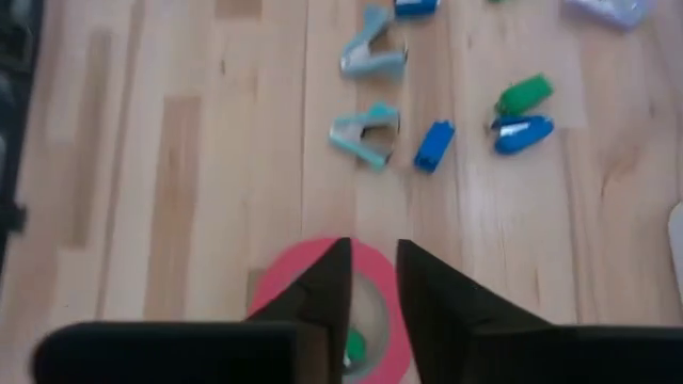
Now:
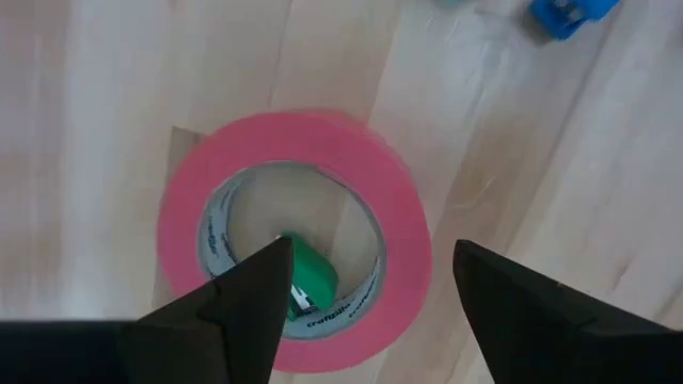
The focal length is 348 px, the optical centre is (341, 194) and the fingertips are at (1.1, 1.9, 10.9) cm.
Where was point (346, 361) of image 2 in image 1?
out of view
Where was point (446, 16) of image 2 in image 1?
[379, 175]
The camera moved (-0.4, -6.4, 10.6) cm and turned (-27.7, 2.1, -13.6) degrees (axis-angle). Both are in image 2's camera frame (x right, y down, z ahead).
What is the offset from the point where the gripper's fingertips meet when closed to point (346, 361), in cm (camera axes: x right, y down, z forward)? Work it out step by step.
In image 1: out of view, so can't triangulate
Estimated depth ~ 15.7 cm
Right of the camera = (x - centre x) * depth / focal length = (346 - 341) * 15.7 / 348 = 0.2 cm
Down from the camera = (y - centre y) * depth / focal length = (361 - 194) * 15.7 / 348 = 7.5 cm
Offset = (right, down, depth) - fingertips = (0.2, 7.5, 15.7) - (1.1, 1.9, 10.9) = (-0.9, 5.6, 4.8) cm
Between the fingers? no
